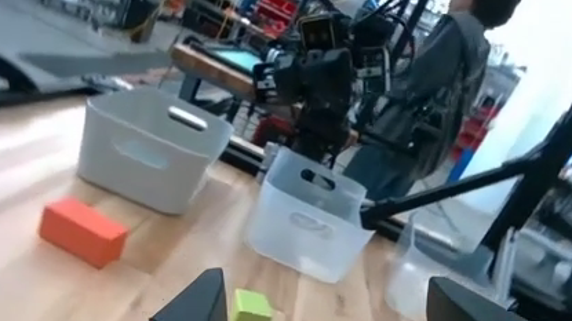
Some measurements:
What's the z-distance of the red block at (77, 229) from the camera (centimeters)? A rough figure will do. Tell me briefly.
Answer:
The red block at (77, 229) has a depth from the camera of 36 cm.
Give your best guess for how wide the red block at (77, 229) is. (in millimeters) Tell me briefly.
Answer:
Measured across, the red block at (77, 229) comes to 40 mm.
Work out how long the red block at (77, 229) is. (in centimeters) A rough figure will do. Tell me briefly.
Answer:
The true length of the red block at (77, 229), not its pixel size, is 7 cm.
